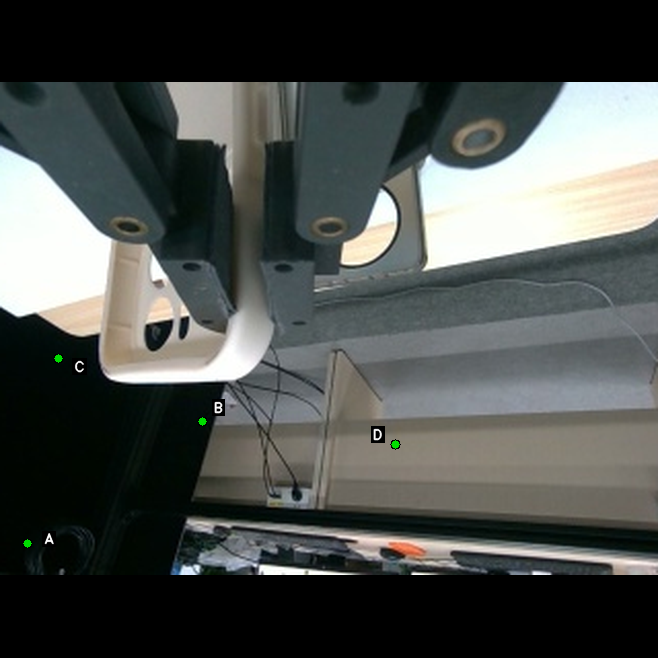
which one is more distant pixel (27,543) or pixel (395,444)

Pixel (395,444).

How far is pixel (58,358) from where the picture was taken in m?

1.25m.

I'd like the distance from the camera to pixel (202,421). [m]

1.55m.

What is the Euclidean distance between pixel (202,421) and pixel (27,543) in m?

0.61m.

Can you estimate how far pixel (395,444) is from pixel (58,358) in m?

1.16m.

